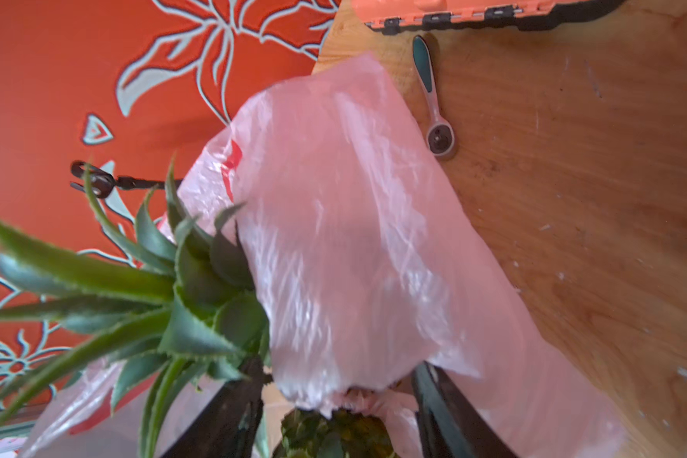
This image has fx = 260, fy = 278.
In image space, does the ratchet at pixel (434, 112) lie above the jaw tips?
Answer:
yes
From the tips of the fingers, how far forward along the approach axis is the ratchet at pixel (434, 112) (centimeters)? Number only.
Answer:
22.3
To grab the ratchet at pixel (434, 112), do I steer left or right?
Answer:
right
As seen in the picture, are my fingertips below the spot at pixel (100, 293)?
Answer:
yes
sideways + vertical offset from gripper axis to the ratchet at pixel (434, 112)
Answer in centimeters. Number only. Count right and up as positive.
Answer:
(9.6, 5.9)
